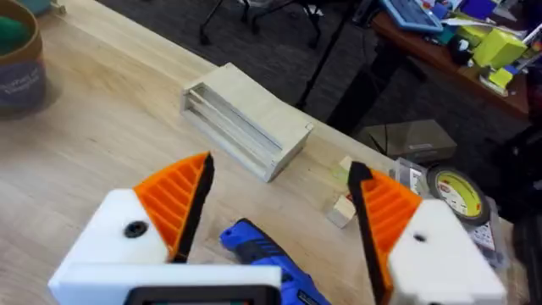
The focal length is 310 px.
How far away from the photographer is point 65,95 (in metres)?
0.45

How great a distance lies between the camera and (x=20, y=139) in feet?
1.28

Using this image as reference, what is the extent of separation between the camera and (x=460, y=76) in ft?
3.79

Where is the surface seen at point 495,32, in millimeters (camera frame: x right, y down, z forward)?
(851, -445, 1192)

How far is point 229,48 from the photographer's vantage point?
2.11m

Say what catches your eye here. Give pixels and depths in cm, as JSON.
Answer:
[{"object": "tape roll", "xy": [452, 191], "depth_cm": 52.3}, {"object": "blue screwdriver", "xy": [263, 253], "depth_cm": 33.6}]

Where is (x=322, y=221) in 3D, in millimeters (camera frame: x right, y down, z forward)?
(70, 108, 455)

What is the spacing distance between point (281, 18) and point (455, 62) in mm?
1687

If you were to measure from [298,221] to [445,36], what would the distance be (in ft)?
3.95

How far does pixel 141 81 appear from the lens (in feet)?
1.68

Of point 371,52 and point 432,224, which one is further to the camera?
point 371,52

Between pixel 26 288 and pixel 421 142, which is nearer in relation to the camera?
pixel 26 288

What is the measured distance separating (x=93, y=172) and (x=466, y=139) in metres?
2.56

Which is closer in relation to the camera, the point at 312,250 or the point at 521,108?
the point at 312,250

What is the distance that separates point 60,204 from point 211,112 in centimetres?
23.0

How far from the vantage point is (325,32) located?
104.96 inches

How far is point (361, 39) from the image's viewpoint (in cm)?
280.4

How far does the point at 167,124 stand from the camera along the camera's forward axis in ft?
1.56
